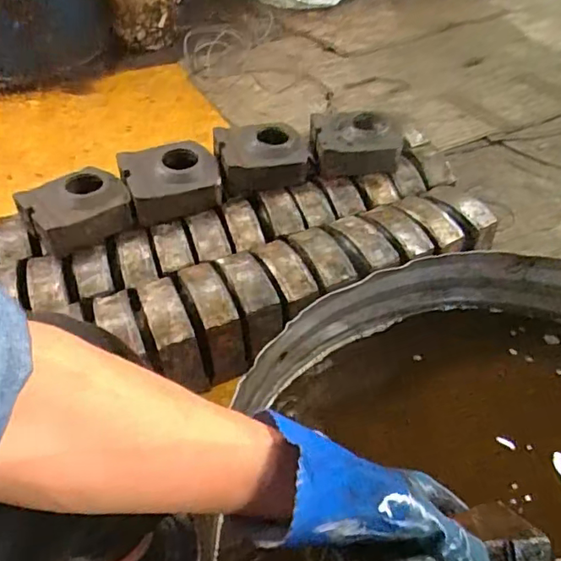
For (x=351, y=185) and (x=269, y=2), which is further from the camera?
(x=269, y=2)

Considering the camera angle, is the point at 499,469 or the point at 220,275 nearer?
the point at 499,469

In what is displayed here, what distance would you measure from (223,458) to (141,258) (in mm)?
719

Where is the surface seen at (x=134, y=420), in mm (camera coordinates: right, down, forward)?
(-85, 81, 309)

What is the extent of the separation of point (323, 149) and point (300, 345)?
640 millimetres

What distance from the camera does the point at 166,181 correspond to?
3.529ft

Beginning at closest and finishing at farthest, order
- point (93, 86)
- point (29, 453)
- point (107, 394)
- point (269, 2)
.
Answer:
point (29, 453) < point (107, 394) < point (93, 86) < point (269, 2)

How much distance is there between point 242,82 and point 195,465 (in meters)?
1.707

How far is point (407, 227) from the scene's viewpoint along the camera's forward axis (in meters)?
1.034

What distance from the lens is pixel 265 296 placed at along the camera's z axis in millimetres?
925

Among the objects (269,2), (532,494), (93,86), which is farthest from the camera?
(269,2)

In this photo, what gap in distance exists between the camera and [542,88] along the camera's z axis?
1887 millimetres

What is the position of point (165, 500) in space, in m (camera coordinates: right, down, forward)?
(-0.072, 0.137, 0.332)

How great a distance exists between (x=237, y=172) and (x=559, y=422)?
0.762m

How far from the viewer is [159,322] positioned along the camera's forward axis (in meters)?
0.884

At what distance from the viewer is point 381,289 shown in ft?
2.006

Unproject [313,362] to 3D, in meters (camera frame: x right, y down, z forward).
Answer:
(0.040, 0.097, 0.632)

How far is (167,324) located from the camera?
0.884 metres

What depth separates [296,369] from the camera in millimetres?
611

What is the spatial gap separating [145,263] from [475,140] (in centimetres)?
114.0

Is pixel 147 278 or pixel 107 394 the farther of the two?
pixel 147 278

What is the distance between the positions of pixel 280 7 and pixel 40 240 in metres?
2.055

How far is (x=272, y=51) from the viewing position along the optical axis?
2.091 meters
